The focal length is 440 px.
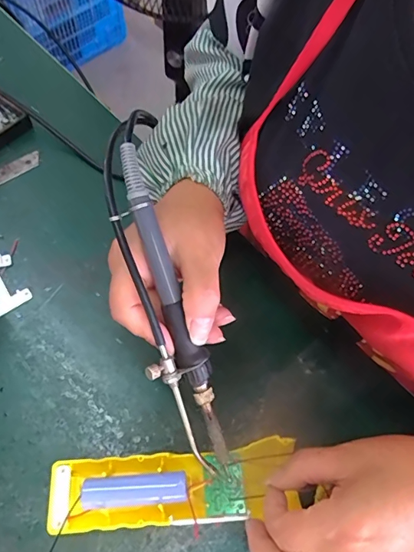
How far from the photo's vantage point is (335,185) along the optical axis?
9.80 inches

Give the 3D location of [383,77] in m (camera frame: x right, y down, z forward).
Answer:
(0.084, -0.094, 0.206)

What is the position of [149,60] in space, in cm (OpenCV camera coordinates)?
(-19.6, -73.2, 147.8)

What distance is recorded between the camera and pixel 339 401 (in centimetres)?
33.3

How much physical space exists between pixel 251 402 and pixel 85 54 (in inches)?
63.59

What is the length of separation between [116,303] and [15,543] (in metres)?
0.173

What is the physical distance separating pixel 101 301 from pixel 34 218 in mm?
106

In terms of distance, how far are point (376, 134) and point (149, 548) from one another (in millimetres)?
284

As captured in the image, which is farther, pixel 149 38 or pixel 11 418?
pixel 149 38

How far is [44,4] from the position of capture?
1399 millimetres

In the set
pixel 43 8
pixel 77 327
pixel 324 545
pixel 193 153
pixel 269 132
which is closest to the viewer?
pixel 324 545

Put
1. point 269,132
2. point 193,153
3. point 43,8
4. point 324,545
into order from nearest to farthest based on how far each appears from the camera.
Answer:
point 324,545
point 269,132
point 193,153
point 43,8

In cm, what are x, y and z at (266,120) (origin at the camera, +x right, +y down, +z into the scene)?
(3.8, -9.9, 27.7)

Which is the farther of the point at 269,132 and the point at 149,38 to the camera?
the point at 149,38

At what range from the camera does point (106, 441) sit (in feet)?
1.020

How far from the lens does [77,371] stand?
1.094 feet

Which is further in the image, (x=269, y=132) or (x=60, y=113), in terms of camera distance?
(x=60, y=113)

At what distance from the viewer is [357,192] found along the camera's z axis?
243 mm

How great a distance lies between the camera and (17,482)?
296mm

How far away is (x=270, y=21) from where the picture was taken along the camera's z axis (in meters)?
0.265

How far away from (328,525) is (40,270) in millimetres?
285

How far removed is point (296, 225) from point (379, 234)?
53 millimetres

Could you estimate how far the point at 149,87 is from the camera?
4.871 feet
